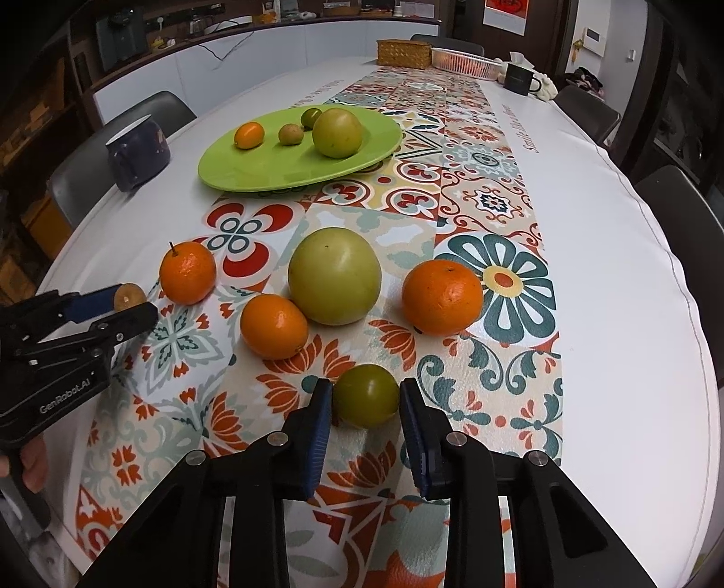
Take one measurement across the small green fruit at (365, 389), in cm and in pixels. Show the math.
Actual size ≈ 2.9 cm
Edges: (365, 363), (365, 429)
Size in the image = 429 − 363 = 66 px
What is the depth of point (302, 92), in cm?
42.0
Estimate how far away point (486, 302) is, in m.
0.160
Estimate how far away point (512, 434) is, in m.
0.119
